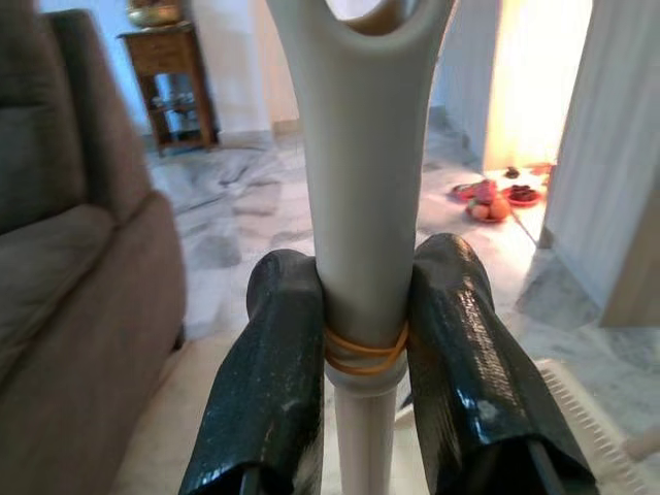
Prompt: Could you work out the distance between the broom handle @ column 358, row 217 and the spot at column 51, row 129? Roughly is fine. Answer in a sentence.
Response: The spot at column 51, row 129 lies at a distance from the broom handle @ column 358, row 217 of about 36 in.

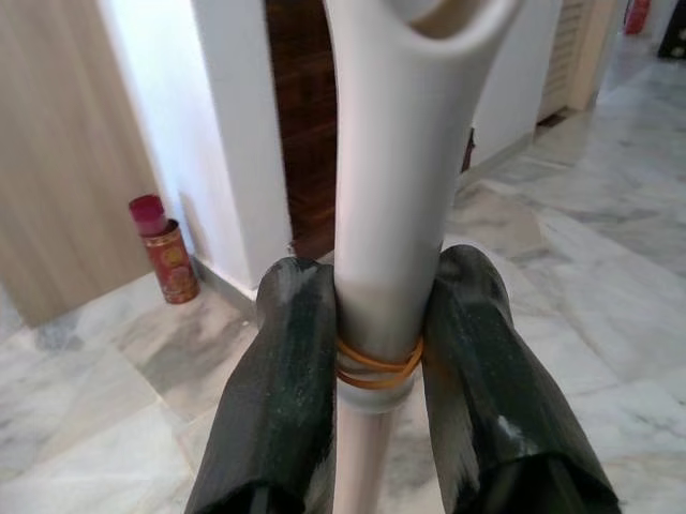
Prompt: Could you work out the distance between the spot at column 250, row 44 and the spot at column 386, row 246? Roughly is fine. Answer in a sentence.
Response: The spot at column 386, row 246 lies at a distance from the spot at column 250, row 44 of about 35 in.

